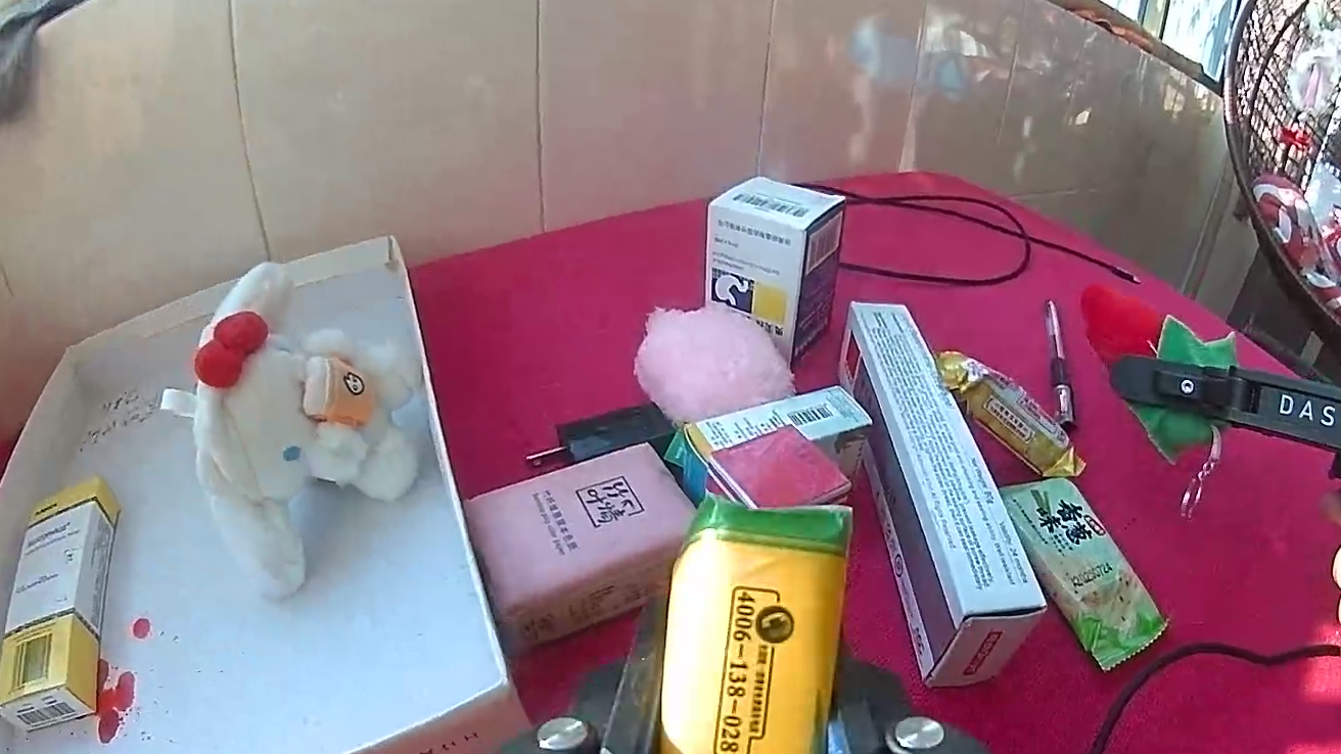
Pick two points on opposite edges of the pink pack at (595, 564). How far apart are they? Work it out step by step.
Actual span ≈ 5.4 cm
Edge pixels: (561, 469), (615, 618)
Apparent span = √((615 - 561)² + (618 - 469)²) = 158 px
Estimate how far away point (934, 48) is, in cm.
53.5
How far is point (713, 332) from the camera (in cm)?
25.8
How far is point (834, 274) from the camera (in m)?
0.317
